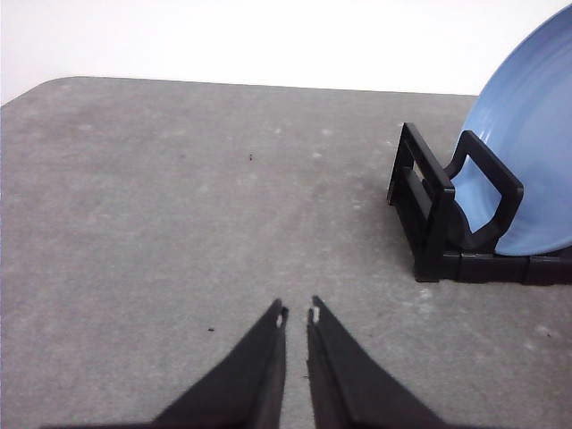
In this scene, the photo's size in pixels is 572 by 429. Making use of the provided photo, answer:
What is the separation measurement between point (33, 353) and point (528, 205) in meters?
0.355

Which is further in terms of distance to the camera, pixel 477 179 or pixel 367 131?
pixel 367 131

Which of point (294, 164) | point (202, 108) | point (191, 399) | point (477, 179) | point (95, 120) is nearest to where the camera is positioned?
point (191, 399)

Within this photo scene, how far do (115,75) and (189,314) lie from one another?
578mm

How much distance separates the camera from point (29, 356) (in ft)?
0.765

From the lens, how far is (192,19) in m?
0.647

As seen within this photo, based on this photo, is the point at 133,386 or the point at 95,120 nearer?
the point at 133,386

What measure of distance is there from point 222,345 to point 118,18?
0.607 metres

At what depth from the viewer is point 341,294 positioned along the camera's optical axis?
0.947ft

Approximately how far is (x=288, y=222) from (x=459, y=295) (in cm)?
15.0

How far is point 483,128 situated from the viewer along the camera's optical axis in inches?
15.05

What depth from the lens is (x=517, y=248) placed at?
0.950 feet

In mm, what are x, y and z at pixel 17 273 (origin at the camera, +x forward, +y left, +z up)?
(289, 198, -42)

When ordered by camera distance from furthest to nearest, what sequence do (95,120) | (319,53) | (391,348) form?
(319,53), (95,120), (391,348)

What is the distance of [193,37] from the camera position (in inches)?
26.07

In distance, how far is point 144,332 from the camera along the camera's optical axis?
0.826 ft

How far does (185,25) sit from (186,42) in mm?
26

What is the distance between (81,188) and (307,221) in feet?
0.718

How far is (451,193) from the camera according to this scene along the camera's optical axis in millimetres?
265

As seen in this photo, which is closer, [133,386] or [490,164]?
[133,386]

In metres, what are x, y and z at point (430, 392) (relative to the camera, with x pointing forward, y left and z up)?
(0.228, -0.074, -0.100)

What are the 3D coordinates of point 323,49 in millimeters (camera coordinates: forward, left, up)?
(672, -42, 272)

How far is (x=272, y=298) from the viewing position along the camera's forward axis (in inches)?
11.09
